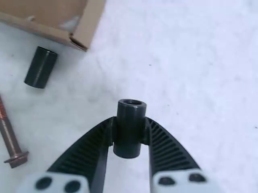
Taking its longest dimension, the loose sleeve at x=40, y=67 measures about 3.4 cm.
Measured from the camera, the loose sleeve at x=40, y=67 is 15.4 cm away.
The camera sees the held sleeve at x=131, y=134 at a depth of 11.7 cm.
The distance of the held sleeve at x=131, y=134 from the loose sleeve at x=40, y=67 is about 9.9 cm.
